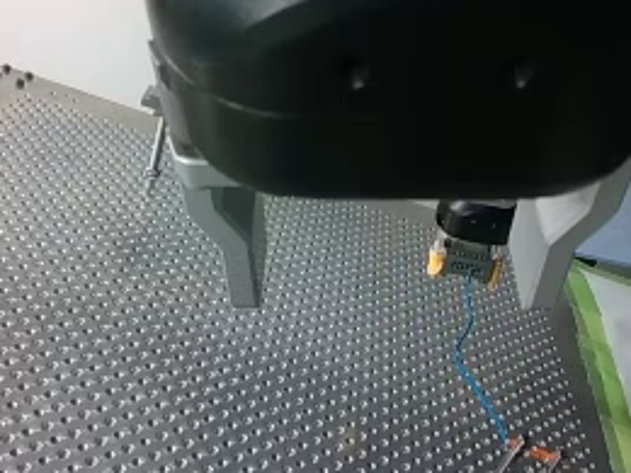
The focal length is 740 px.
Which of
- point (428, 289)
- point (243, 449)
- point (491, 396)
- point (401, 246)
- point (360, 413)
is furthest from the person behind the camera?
point (401, 246)

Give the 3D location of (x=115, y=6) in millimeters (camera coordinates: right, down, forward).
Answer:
(-380, -439, 1432)

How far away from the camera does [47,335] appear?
618 mm

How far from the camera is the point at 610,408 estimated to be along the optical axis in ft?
2.557

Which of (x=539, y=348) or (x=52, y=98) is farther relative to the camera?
(x=52, y=98)

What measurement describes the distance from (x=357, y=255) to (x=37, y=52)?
93.0 centimetres

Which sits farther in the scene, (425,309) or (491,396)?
(425,309)

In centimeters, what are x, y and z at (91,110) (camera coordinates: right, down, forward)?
(-29.5, -16.6, 98.8)

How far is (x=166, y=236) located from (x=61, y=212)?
0.353ft

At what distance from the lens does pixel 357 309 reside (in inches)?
31.09

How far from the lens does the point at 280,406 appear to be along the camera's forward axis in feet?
2.068

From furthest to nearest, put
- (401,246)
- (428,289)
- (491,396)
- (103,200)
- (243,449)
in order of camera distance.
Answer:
(401,246) → (428,289) → (103,200) → (491,396) → (243,449)

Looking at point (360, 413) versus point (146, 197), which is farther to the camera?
point (146, 197)

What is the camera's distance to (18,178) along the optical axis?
31.57 inches

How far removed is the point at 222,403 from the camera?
613 millimetres

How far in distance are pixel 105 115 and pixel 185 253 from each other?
0.313 m

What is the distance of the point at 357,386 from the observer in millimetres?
684

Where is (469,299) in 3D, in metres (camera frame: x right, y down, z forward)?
(0.179, 0.073, 0.848)

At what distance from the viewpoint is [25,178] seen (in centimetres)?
80.6

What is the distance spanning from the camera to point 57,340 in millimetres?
618

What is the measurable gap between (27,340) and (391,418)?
31.8 cm

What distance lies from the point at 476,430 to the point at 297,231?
1.077ft

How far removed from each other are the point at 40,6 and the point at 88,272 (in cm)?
92.5
